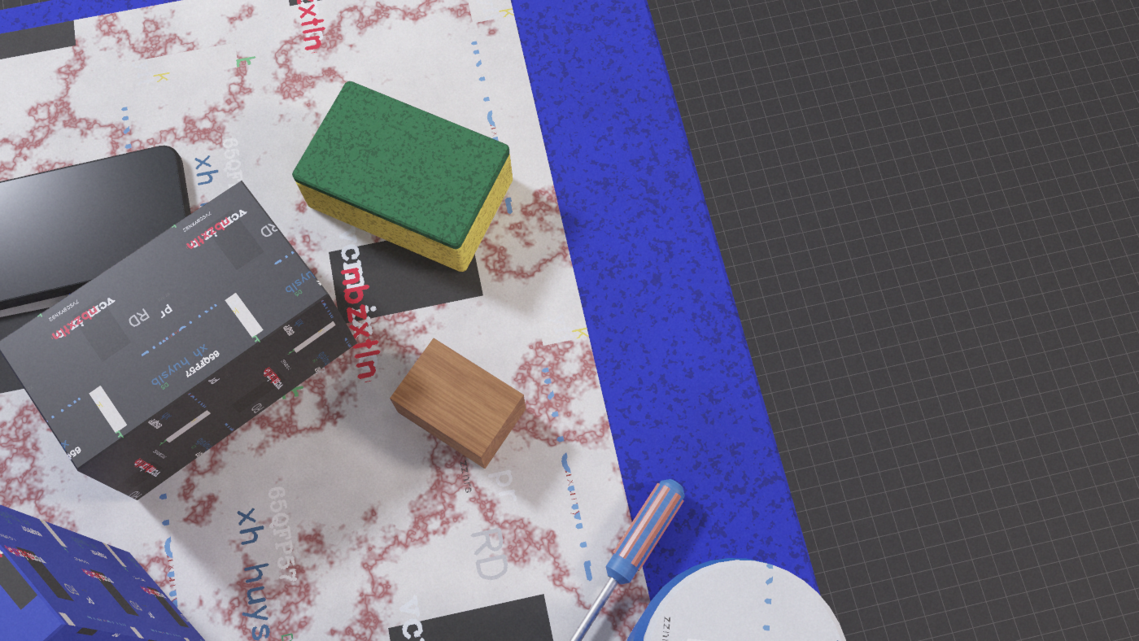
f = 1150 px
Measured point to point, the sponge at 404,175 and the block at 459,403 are 11.8 centimeters apart.
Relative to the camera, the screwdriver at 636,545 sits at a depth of 53.2 centimeters.
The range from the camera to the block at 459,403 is 54.1 centimeters.
